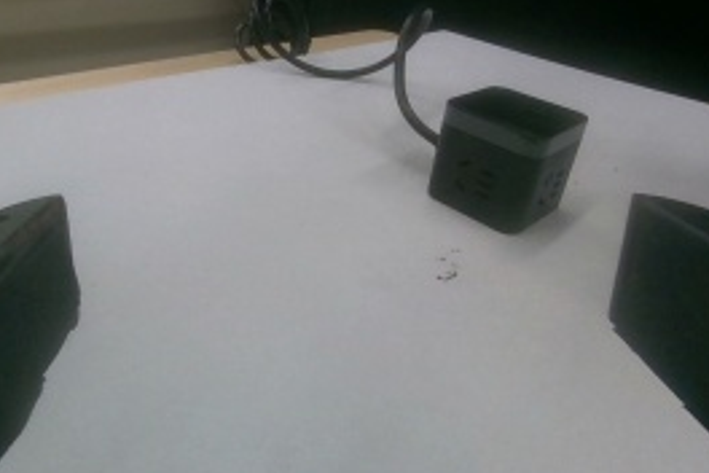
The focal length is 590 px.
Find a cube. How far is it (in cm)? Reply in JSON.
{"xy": [506, 157], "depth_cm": 29.3}
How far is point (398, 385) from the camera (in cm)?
20.9
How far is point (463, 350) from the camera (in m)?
0.227
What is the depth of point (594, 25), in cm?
81.8
